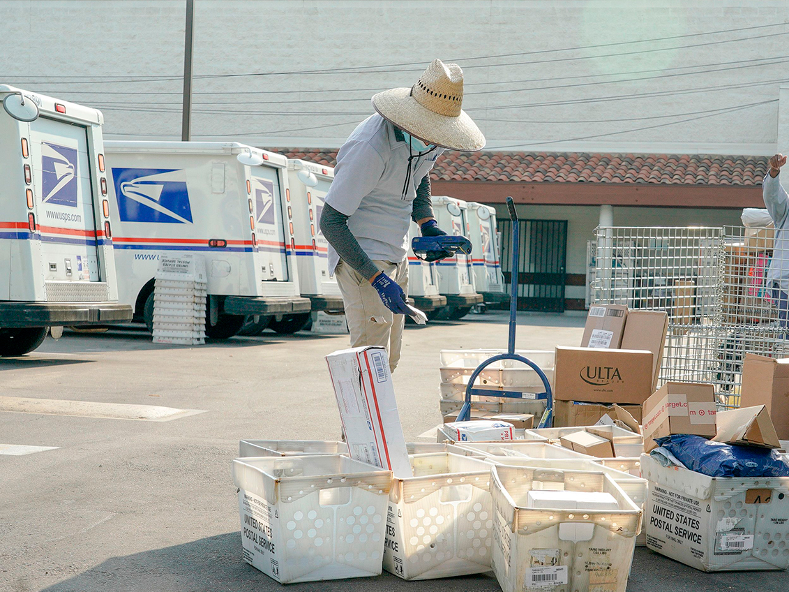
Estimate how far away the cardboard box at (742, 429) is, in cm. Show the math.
Endpoints: (712, 438), (780, 446)
True size ≈ 28.1 cm
Apparent size = sqrt((780 - 712)^2 + (446 - 438)^2) = 68 px
Focal length ≈ 980 px
Distance from the camera = focal length * true size / apparent size = 980 * 28.1 / 68 = 405.0 cm
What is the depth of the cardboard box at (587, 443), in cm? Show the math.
Endpoints: (560, 437), (614, 456)
True size ≈ 26.8 cm
Apparent size = sqrt((614 - 560)^2 + (456 - 437)^2) = 57 px
Distance from the camera = focal length * true size / apparent size = 980 * 26.8 / 57 = 460.8 cm
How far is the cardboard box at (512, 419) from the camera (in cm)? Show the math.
Endpoints: (488, 418), (534, 418)
True size ≈ 25.3 cm
Apparent size = 534 - 488 = 46 px
Distance from the camera = focal length * true size / apparent size = 980 * 25.3 / 46 = 539.0 cm
